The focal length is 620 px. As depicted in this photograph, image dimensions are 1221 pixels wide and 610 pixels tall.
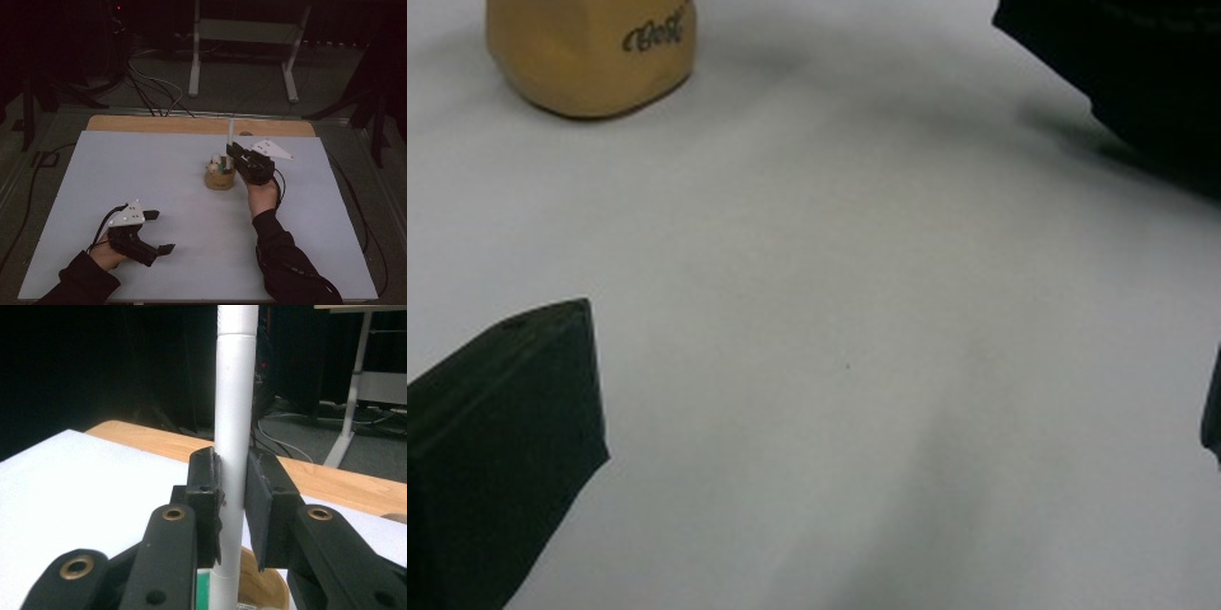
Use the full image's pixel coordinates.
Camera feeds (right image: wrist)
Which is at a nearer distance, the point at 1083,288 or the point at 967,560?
the point at 967,560

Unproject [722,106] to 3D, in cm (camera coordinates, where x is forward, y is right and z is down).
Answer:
(27.7, -4.0, -8.9)

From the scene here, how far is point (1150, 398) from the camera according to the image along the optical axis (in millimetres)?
199

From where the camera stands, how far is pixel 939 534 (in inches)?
6.28

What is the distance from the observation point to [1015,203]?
25.9 cm

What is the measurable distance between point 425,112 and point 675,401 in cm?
16.8

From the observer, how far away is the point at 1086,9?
25.7 centimetres

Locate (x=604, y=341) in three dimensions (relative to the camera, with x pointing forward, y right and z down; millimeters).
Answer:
(187, -62, 11)

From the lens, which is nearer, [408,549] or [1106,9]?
[408,549]

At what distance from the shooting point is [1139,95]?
263mm

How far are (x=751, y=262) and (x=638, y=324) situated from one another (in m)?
0.045

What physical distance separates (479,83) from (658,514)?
208 mm

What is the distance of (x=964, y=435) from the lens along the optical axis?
0.181 m

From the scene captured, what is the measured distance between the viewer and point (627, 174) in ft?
0.782

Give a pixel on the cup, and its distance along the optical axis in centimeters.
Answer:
(589, 32), 22.8 centimeters

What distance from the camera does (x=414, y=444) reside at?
59mm

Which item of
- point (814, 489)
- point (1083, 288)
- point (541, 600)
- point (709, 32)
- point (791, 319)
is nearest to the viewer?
point (541, 600)

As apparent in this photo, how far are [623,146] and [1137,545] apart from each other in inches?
8.90
